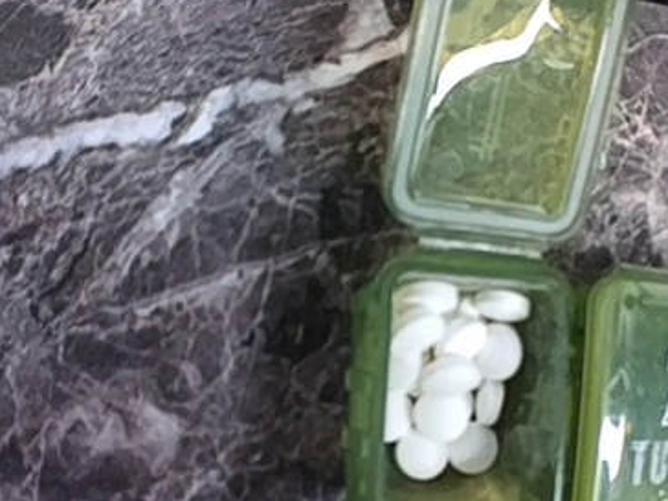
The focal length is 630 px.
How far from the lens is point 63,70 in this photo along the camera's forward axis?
9.6 centimetres

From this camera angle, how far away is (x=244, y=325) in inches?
3.73

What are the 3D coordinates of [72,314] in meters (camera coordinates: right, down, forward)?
(-0.040, 0.009, 0.091)

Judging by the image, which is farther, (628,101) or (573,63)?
(628,101)

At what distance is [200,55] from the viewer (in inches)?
3.89

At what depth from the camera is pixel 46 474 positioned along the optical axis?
0.09 m

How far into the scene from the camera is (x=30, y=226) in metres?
0.09

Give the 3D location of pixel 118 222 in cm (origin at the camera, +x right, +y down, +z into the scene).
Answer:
(-3.3, -0.4, 9.4)

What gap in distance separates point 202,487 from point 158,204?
0.04 m

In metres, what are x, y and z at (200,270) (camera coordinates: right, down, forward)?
(-0.020, 0.003, 0.095)

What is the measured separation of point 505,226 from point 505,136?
0.038 feet

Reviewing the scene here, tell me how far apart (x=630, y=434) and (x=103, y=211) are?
0.08 metres

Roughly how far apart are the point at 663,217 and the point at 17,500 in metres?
0.12

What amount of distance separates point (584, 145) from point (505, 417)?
38mm

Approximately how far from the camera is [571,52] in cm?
7.5

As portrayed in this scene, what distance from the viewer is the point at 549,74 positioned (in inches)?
2.97

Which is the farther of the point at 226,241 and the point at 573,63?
the point at 226,241

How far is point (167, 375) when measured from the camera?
0.09 meters

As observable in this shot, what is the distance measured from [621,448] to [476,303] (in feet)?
0.09

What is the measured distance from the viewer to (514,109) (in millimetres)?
76
